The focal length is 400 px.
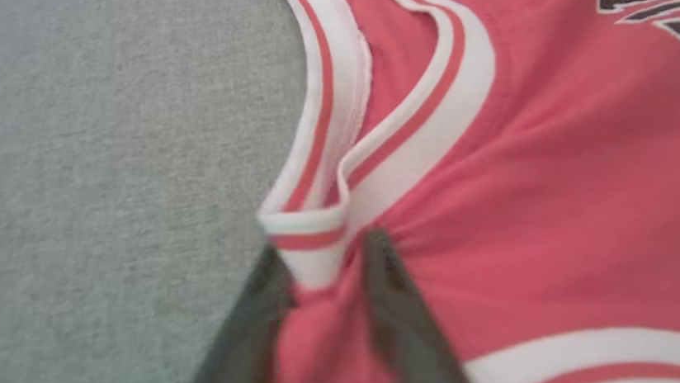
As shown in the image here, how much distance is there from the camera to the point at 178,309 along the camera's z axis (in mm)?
91

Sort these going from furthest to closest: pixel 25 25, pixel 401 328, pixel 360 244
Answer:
pixel 25 25 > pixel 360 244 > pixel 401 328

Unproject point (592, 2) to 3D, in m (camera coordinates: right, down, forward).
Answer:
(0.086, -0.064, 0.140)

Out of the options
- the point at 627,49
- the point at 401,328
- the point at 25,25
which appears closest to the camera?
the point at 401,328

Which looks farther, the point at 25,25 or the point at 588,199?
the point at 25,25

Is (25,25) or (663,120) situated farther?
(25,25)

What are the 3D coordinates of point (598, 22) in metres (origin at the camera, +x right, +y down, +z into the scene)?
(0.085, -0.056, 0.135)

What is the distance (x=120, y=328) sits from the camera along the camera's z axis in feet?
0.293

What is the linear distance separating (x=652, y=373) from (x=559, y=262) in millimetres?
28

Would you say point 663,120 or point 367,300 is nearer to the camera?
point 367,300

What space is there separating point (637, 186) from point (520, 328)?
0.051m

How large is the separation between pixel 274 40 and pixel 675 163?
127 mm

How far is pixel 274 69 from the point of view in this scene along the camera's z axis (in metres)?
0.135

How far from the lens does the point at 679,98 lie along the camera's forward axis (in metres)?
0.115

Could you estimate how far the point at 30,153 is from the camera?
120 mm

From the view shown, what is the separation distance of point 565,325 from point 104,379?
10.1cm

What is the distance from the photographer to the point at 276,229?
9.4cm

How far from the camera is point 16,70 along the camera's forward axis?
0.477 feet

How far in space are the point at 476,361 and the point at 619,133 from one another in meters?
0.075

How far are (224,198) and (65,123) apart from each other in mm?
65

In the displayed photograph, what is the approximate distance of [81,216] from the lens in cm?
10.6

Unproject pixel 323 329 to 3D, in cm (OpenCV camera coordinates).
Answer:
(-0.3, 2.8, 8.0)

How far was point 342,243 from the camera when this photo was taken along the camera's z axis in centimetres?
9.5
